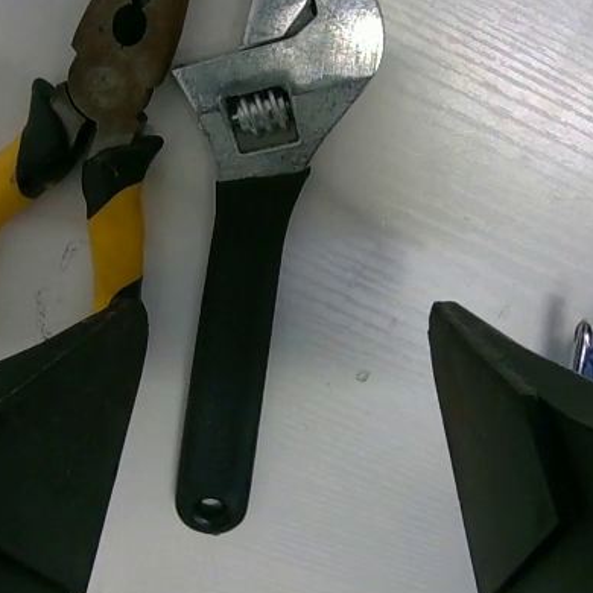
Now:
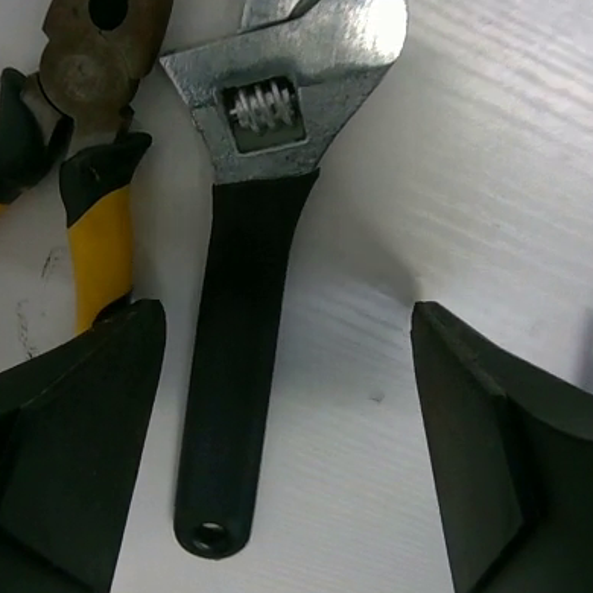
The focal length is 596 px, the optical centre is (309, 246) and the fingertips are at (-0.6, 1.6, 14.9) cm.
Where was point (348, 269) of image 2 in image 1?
[337, 258]
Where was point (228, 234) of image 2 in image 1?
[229, 226]
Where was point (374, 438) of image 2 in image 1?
[360, 416]
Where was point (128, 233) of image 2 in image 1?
[140, 225]
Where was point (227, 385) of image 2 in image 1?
[227, 363]
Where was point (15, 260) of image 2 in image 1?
[40, 249]
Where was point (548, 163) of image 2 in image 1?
[509, 163]
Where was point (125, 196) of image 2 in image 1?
[138, 192]
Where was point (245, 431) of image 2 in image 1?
[243, 408]
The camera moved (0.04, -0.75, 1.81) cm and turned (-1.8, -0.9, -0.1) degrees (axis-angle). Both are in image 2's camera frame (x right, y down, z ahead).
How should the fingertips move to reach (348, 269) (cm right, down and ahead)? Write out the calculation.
Same point in image 1: (337, 258)
Lens distortion: small
Corrected for the turn = (337, 258) rotated by (1.8, 0.9, 0.1) degrees = (346, 239)
Parallax in y = 239 - 269 = -30 px
Pixels from centre = 239 - 246 = -7 px
Depth = (focal length · move down - pixels from centre · move ahead) / parallax = (596 · (-0.75) - (-7) · 1.81) / (-30) = (-447 - (-12.67)) / (-30) = -434.33 / (-30) = 14.5 cm
Right of the camera = (x - centre x) · depth / focal length = (348 - 309) · 14.5 / 596 = 0.9 cm
Down from the camera = (y - centre y) · depth / focal length = (269 - 246) · 14.5 / 596 = 0.6 cm
From the fingertips = (right, down, depth) - fingertips = (0.9, 0.6, 14.5) - (-0.6, 1.6, 14.9) = (1.5, -1.0, -0.4) cm
Between the fingers? maybe
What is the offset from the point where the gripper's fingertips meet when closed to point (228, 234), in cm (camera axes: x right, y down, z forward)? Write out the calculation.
Same point in image 1: (229, 226)
Lens distortion: small
Corrected for the turn = (229, 226) rotated by (1.8, 0.9, 0.1) degrees = (238, 207)
Parallax in y = 207 - 234 = -27 px
Pixels from centre = 207 - 246 = -39 px
Depth = (focal length · move down - pixels from centre · move ahead) / parallax = (596 · (-0.75) - (-39) · 1.81) / (-27) = (-447 - (-70.59)) / (-27) = -376.41 / (-27) = 13.9 cm
Right of the camera = (x - centre x) · depth / focal length = (228 - 309) · 13.9 / 596 = -1.9 cm
Down from the camera = (y - centre y) · depth / focal length = (234 - 246) · 13.9 / 596 = -0.3 cm
From the fingertips = (right, down, depth) - fingertips = (-1.9, -0.3, 13.9) - (-0.6, 1.6, 14.9) = (-1.3, -1.9, -1.0) cm
Between the fingers? no
